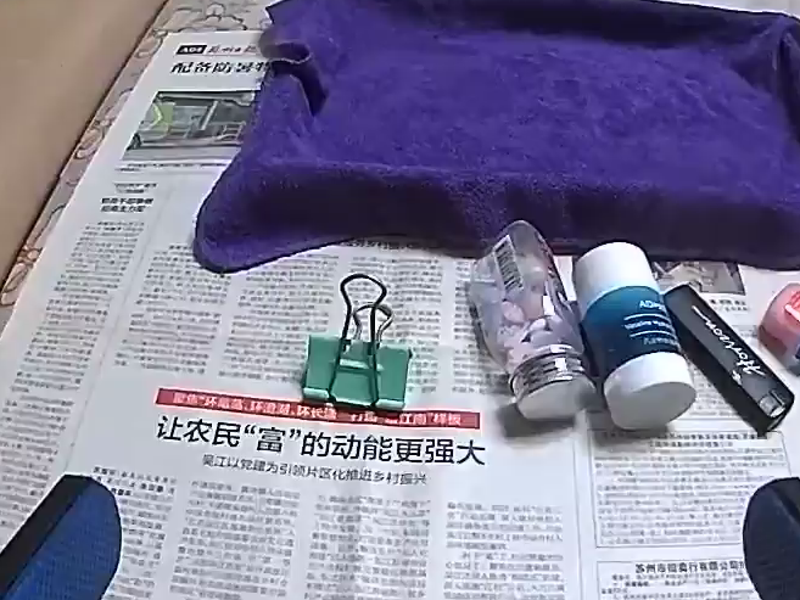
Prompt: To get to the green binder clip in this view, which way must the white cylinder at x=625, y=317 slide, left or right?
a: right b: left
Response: b

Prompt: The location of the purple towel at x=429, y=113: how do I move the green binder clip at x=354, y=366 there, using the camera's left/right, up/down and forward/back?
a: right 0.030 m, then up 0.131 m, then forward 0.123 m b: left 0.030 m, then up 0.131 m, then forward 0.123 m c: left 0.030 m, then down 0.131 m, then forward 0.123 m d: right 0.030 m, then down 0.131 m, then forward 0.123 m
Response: a

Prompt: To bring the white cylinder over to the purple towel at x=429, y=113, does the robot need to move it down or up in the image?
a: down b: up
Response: b

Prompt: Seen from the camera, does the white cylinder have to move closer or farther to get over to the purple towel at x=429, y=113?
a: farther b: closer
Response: a

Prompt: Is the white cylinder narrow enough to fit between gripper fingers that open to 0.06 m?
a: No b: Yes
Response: b

